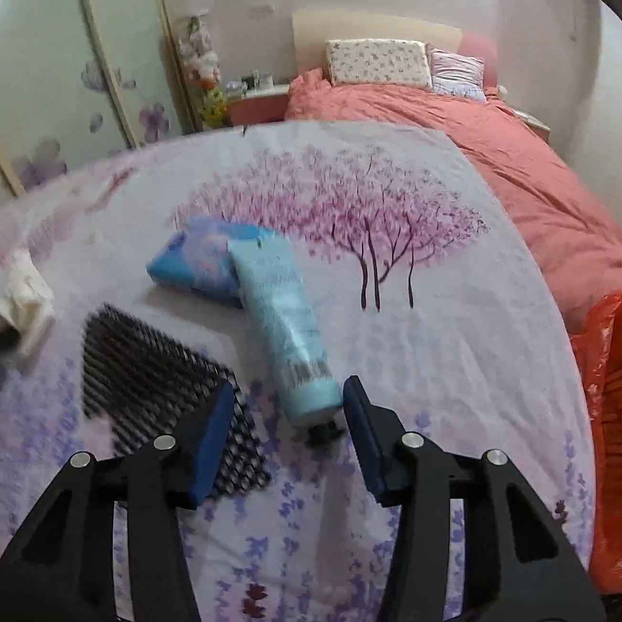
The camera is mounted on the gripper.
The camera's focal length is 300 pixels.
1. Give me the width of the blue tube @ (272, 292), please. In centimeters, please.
I'd estimate 2.5 cm.
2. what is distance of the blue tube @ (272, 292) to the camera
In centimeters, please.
Roughly 13.6 cm from the viewpoint.
